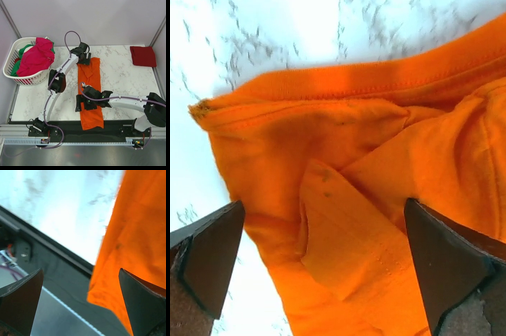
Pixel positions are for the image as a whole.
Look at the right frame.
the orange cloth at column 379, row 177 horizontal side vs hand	Right.
